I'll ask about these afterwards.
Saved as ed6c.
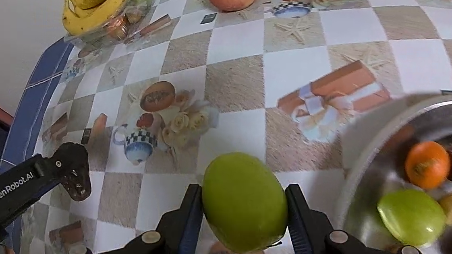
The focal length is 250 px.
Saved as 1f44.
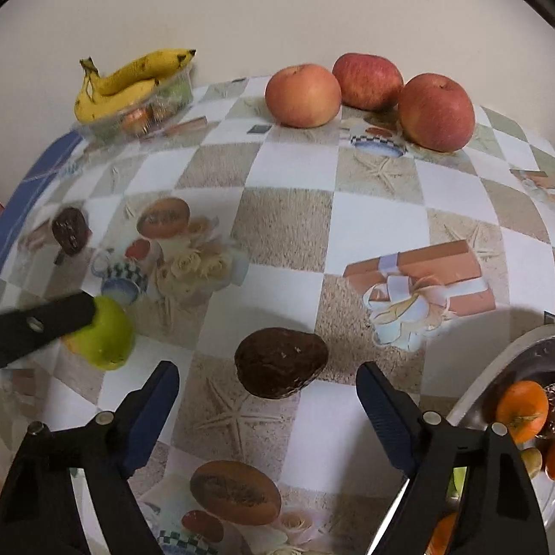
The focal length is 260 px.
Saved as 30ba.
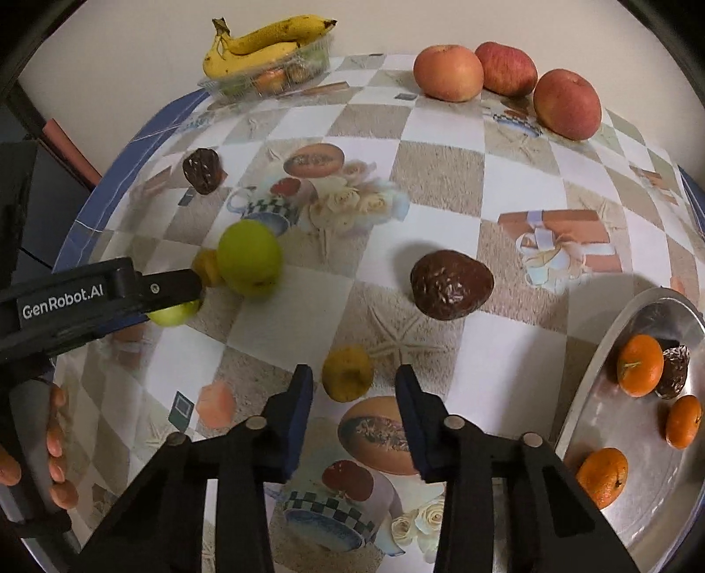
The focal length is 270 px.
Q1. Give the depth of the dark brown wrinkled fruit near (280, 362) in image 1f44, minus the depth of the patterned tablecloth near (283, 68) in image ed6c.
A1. -12.5 cm

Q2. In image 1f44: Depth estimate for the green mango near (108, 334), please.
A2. 13.6 cm

